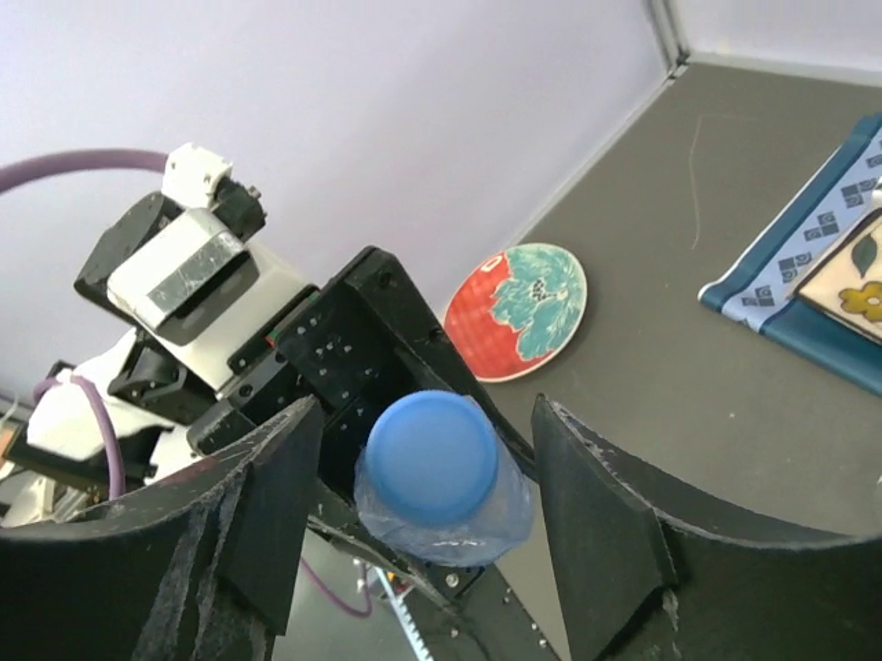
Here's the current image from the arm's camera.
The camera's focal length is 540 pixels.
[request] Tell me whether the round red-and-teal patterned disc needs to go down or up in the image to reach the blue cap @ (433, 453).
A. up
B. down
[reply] B
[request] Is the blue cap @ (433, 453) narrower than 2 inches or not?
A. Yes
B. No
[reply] A
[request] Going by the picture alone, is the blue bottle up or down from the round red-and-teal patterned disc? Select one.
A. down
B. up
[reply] A
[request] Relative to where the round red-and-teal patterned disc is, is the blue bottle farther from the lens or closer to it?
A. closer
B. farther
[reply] A
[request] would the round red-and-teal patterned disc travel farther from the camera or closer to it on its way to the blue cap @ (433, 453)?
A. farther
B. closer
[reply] B
